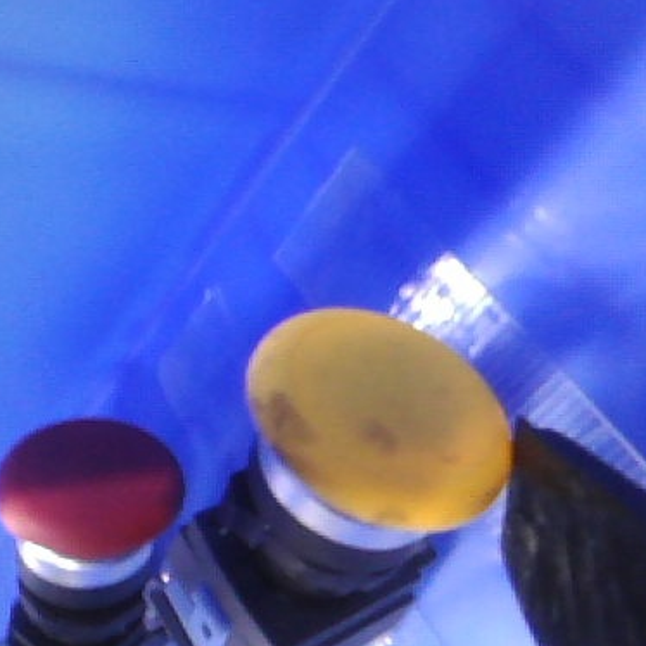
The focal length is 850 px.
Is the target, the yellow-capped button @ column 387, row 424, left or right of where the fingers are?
right
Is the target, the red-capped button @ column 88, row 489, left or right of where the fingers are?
left
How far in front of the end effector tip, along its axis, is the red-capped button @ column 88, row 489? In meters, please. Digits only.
0.046
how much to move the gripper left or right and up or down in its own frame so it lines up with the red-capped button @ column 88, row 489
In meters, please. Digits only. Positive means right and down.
-0.029, 0.030
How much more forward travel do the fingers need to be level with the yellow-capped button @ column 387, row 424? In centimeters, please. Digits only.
0.7
